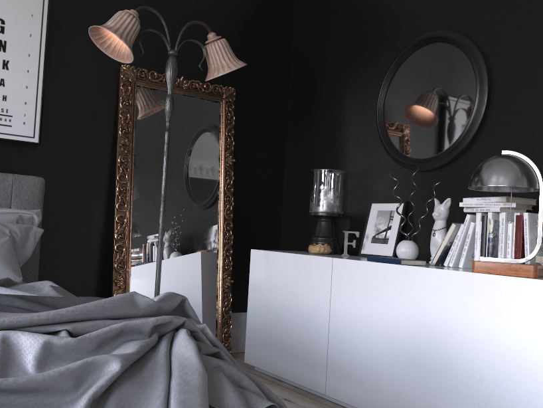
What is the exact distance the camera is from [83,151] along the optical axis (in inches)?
166

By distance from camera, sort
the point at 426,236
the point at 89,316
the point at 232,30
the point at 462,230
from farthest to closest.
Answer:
1. the point at 232,30
2. the point at 426,236
3. the point at 462,230
4. the point at 89,316

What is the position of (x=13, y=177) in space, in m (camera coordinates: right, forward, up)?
(-1.67, 3.79, 0.17)

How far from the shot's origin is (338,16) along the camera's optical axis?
478 cm

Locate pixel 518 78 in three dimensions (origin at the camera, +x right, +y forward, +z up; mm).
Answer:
(1422, 3420, 719)

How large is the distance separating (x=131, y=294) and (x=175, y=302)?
198 mm

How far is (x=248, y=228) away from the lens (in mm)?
5012

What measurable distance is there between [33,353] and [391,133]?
3.12 m

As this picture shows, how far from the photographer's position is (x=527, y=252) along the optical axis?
2913 millimetres

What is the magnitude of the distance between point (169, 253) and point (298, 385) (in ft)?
4.49

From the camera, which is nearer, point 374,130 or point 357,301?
point 357,301

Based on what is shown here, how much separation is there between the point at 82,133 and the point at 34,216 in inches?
28.8

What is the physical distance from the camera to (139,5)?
446 cm

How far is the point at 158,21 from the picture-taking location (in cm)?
455

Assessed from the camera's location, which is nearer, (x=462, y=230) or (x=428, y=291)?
(x=428, y=291)

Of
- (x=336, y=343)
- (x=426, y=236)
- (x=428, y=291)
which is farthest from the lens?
(x=426, y=236)

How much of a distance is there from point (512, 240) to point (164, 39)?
2452 mm

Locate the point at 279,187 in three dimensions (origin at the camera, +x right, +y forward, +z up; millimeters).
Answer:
(73, 5200, 149)

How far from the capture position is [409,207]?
4.01m

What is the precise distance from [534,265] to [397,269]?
0.73m

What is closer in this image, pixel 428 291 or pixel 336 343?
pixel 428 291

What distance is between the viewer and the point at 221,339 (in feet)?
15.0

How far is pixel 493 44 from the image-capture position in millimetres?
3577
